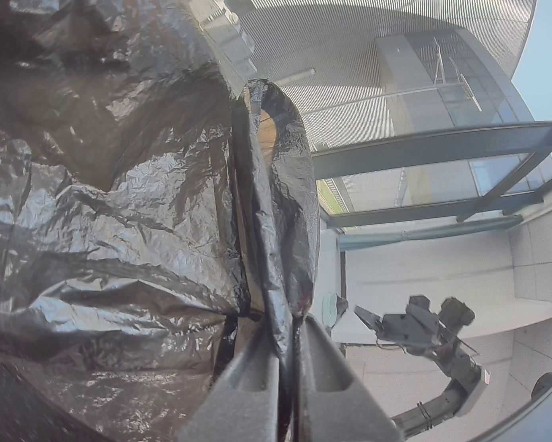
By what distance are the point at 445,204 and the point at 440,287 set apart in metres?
1.269

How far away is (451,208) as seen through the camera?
1.948m

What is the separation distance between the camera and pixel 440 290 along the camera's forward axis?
2.362 m

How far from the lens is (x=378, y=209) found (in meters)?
2.302

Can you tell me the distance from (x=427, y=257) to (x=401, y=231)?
55.1 cm

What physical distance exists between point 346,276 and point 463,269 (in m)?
1.770

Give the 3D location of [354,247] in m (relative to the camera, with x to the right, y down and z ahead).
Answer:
(1.233, 0.432, 3.119)

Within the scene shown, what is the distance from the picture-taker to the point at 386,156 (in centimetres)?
103.3

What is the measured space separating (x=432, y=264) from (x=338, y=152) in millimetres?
2587

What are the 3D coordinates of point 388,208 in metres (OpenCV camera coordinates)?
(1.324, -0.139, 2.230)

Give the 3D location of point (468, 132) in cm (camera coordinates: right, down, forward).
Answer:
(105.1, -46.9, 79.7)

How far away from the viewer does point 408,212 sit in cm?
216.7

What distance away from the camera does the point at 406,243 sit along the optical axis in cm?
281.5

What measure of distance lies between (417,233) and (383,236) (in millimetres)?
514

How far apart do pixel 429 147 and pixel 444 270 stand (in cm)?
243.8

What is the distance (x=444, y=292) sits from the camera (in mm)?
2315

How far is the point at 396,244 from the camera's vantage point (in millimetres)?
2897

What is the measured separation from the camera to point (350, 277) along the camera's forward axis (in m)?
3.088
